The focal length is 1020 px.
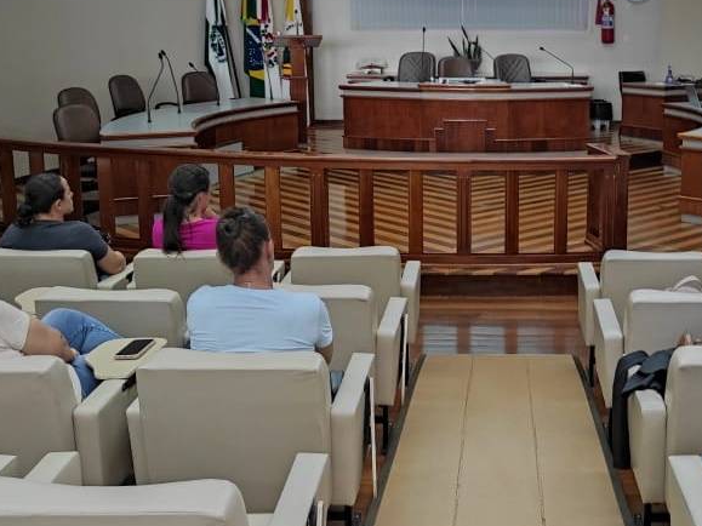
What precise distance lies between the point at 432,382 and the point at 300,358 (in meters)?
2.00

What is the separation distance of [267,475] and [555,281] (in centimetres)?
339

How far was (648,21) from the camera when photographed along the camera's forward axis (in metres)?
13.0

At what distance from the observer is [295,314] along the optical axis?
9.98ft

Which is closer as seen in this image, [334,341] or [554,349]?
[334,341]

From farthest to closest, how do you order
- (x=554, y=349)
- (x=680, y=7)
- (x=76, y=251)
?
(x=680, y=7) → (x=554, y=349) → (x=76, y=251)

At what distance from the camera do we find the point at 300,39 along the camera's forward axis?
1125 centimetres

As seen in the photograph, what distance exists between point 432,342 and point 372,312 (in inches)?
57.0

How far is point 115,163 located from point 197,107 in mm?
2686

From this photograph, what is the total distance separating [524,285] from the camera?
586 cm

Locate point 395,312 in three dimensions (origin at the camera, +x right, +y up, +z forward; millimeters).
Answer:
(175, -190, 3972)

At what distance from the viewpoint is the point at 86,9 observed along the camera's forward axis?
33.8 ft

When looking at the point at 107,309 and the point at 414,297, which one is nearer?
the point at 107,309

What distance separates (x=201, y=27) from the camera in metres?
11.8

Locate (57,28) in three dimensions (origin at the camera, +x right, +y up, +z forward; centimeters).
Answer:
(-270, 219, 992)

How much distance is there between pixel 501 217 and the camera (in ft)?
25.2

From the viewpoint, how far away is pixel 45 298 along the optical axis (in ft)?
11.5

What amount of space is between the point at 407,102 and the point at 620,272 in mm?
6530

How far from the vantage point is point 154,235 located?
486 centimetres

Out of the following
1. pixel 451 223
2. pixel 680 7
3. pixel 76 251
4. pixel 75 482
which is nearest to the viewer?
pixel 75 482

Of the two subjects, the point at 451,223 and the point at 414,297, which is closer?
the point at 414,297

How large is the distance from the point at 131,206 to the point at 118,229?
3.40 feet

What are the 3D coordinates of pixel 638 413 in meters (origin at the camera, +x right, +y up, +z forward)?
(0.85, -0.45, 2.98)
